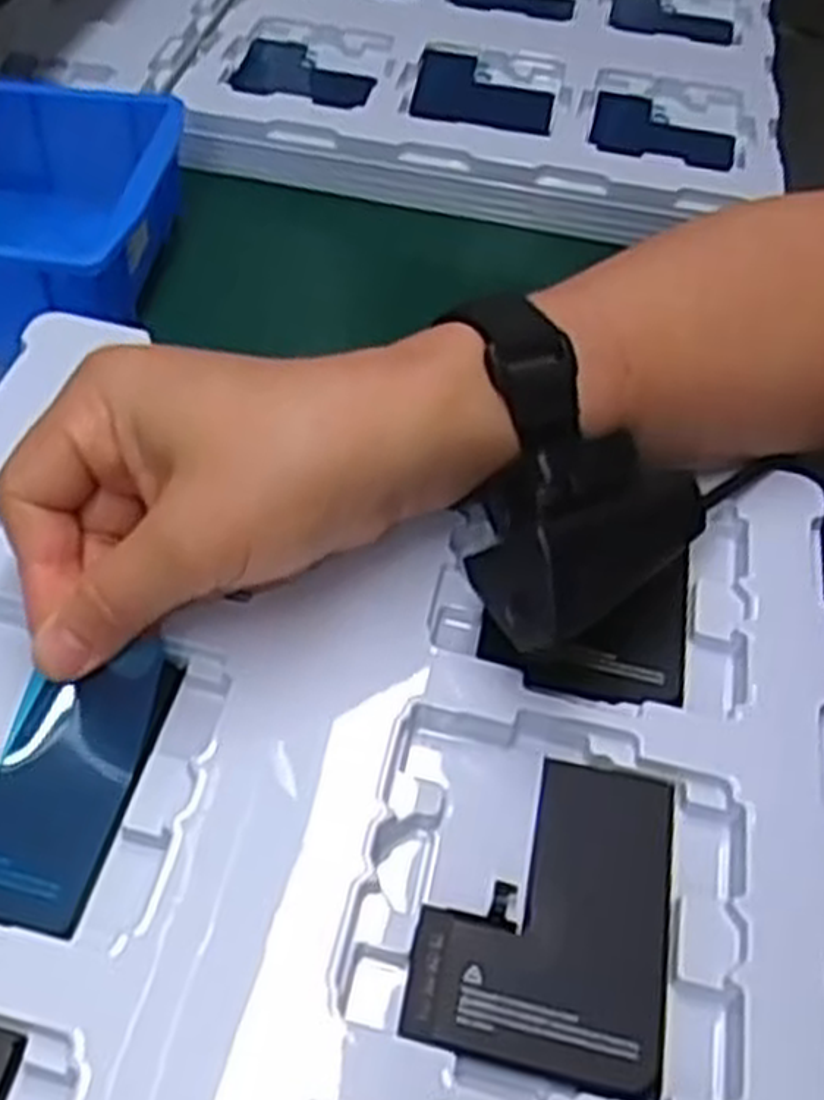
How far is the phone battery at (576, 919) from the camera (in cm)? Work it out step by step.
Opposite edges: (550, 758), (548, 1080)
Real size: about 8.0 cm
Size in the image = sqrt((550 - 548)^2 + (1080 - 758)^2) = 322 px
Focal length: about 1140 px
Depth = focal length * real size / size in the image = 1140 * 8.0 / 322 = 28.3 cm
